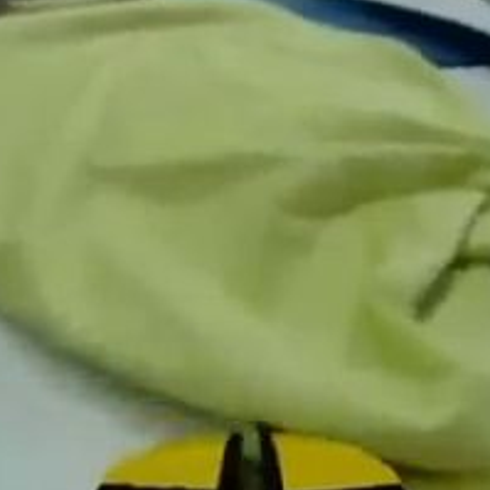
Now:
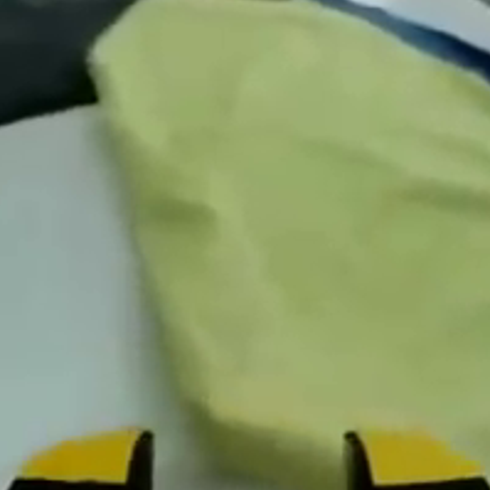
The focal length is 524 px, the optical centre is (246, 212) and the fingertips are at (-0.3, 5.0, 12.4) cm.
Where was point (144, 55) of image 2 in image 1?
out of view
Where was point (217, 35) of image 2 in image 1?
[44, 64]
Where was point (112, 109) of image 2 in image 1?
out of view
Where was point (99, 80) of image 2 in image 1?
out of view
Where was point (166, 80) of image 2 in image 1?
out of view
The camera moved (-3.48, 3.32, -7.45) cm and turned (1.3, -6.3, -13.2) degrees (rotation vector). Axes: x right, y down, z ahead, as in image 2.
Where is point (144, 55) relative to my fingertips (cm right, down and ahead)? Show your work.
In image 1: out of view, so can't triangulate
Depth by eye ≈ 27.3 cm
Right of the camera ≈ -5.6 cm
Down from the camera ≈ -8.6 cm
Offset = (right, down, depth) − fingertips = (-5.6, -8.6, 27.3) − (-0.3, 5.0, 12.4) = (-5.3, -13.6, 14.9) cm
Would closing now pinch that exact spot? no
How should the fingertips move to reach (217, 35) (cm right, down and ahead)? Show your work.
In image 1: (44, 64)
Lens distortion: too large to triangulate
Depth by eye ≈ 32.1 cm
Right of the camera ≈ -1.8 cm
Down from the camera ≈ -11.3 cm
Offset = (right, down, depth) − fingertips = (-1.8, -11.3, 32.1) − (-0.3, 5.0, 12.4) = (-1.5, -16.3, 19.7) cm
Would closing now pinch that exact spot? no
